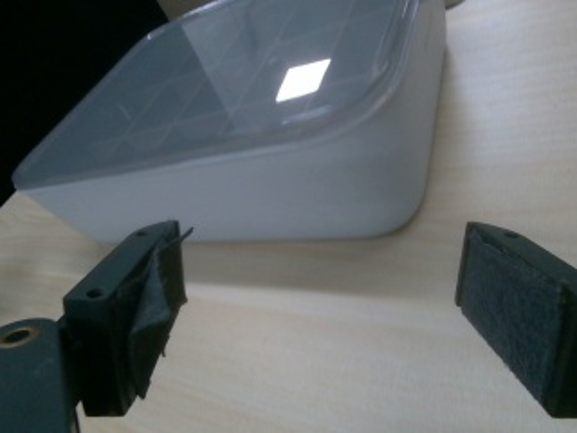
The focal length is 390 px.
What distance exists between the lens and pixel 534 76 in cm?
25.0

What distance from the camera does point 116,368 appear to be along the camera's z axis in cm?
6.8

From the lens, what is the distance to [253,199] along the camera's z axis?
0.725 feet

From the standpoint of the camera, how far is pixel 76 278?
1.064 ft

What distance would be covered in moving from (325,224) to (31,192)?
8.88 inches

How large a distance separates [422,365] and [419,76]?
0.449 ft

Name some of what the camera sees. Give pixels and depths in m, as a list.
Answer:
- box [264, 147]: 0.181 m

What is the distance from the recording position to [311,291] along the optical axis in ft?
0.718

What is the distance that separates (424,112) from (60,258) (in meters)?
0.331

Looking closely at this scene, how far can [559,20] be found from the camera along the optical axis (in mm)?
273

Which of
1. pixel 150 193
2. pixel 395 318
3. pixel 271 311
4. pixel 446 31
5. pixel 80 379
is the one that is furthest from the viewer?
pixel 446 31

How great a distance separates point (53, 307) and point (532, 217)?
0.339 meters

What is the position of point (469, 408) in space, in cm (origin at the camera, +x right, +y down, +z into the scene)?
(7.1, 7.5, 15.3)

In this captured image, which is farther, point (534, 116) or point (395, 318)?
point (534, 116)

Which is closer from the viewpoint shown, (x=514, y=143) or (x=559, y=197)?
(x=559, y=197)

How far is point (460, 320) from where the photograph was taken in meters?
0.175

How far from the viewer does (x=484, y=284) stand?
0.285 feet

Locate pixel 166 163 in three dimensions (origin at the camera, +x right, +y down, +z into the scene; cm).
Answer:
(-6.8, -3.0, 21.7)
